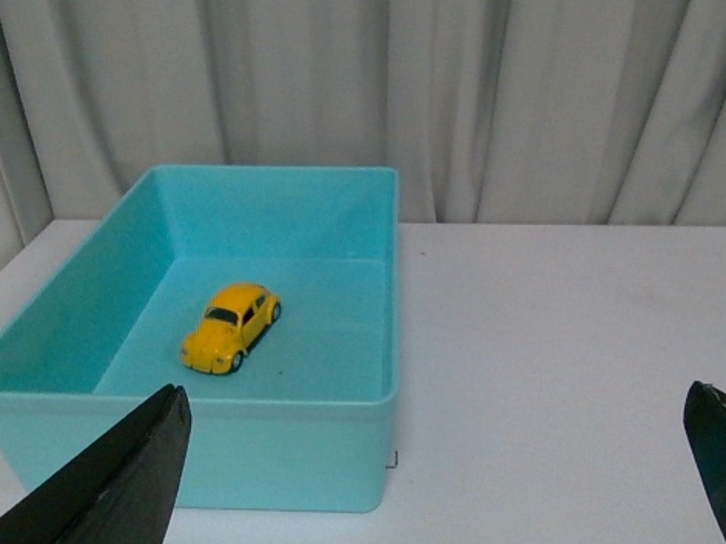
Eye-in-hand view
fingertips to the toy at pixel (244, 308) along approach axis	31.9 centimeters
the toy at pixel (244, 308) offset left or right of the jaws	left 10.8 centimeters
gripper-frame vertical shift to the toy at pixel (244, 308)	down 20.4 centimeters
